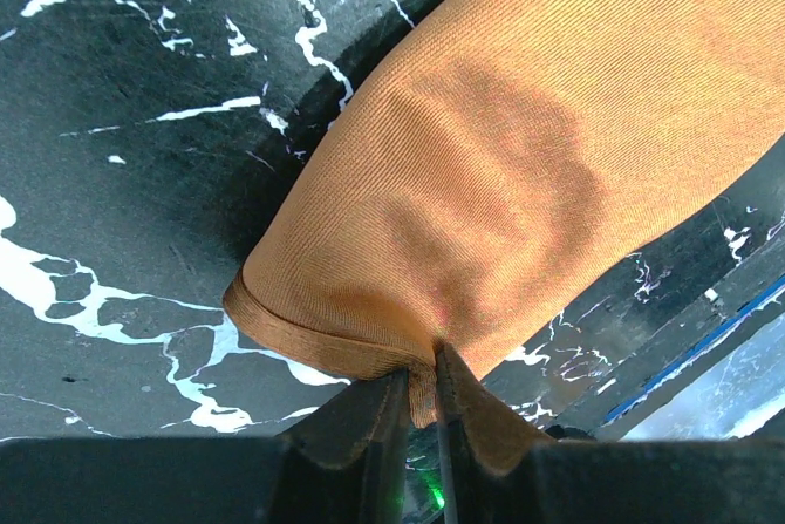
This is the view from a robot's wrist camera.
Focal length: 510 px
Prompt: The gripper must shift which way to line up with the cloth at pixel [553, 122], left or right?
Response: right

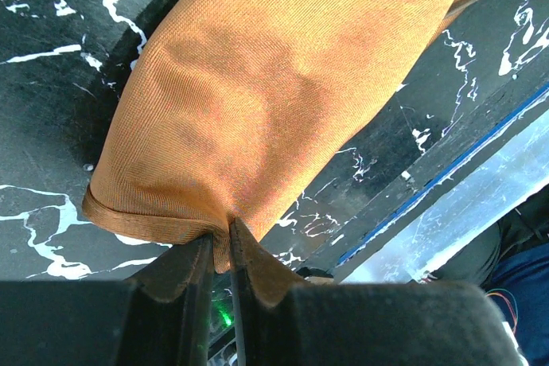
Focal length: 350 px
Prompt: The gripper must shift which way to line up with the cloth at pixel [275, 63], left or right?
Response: right

